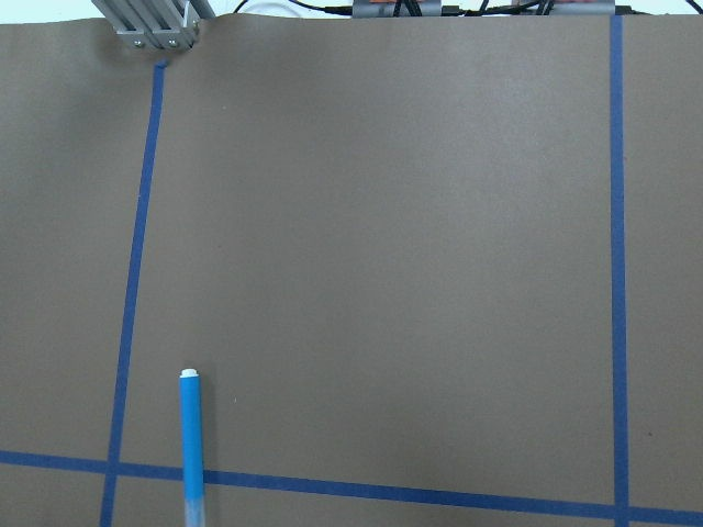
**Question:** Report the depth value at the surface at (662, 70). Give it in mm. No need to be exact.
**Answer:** 415

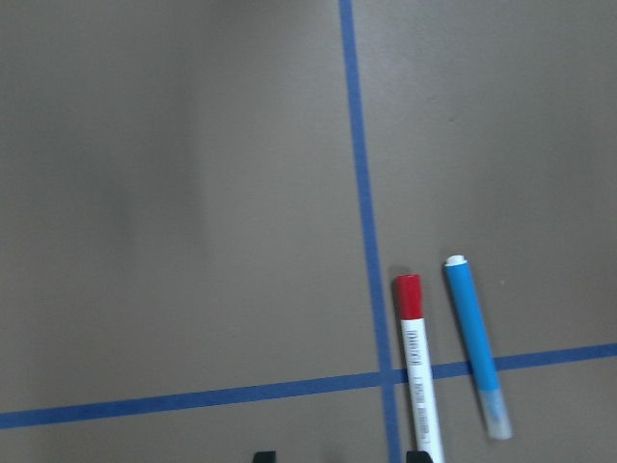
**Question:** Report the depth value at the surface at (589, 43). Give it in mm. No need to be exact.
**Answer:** 365

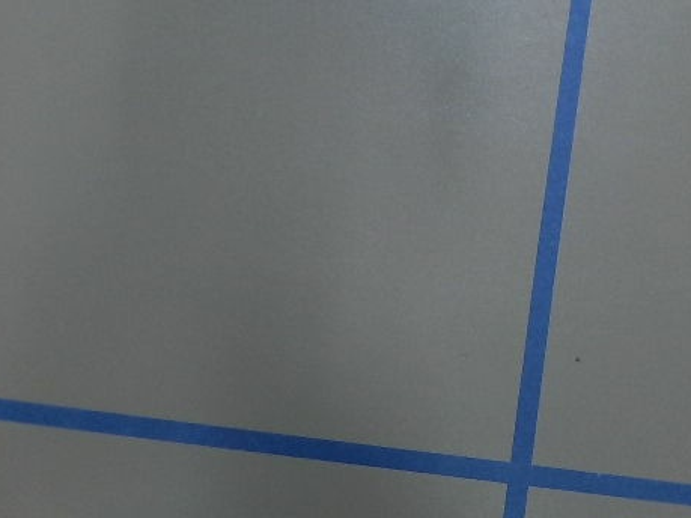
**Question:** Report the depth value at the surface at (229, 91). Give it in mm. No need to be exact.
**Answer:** 333

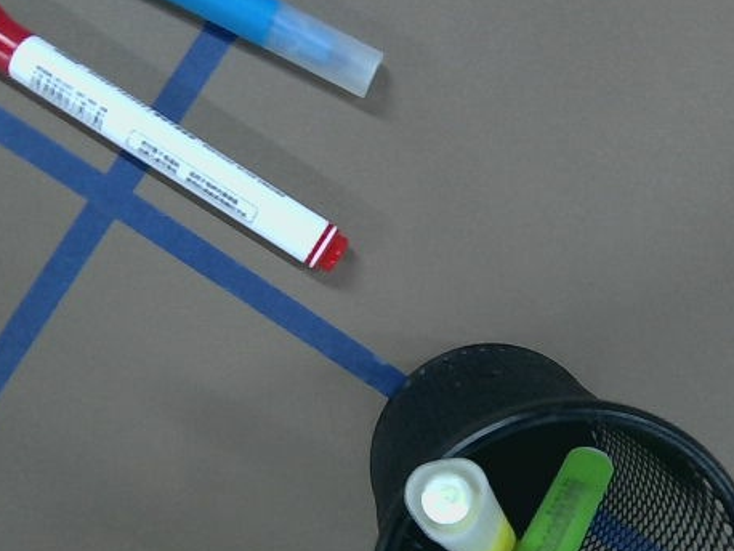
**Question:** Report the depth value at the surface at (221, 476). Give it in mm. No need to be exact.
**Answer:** 251

